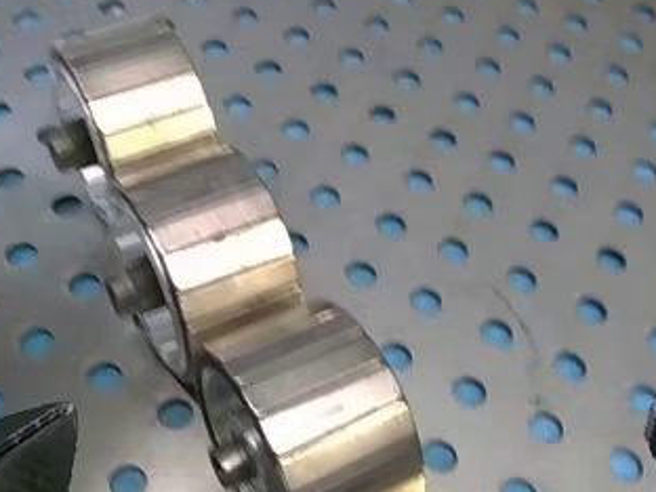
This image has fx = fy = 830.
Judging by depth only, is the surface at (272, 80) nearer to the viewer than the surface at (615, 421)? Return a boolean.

false

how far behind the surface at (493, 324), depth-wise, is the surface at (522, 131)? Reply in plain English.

Taking the surface at (493, 324) as the reference, the surface at (522, 131) is farther away by 3.6 cm.

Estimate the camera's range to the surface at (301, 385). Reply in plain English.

The depth at the surface at (301, 385) is 11.0 cm.

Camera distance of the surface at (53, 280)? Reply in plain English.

Seen from the camera, the surface at (53, 280) lies at a depth of 15.8 cm.

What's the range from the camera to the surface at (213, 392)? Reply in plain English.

The surface at (213, 392) lies at roughly 12.2 cm from the camera.

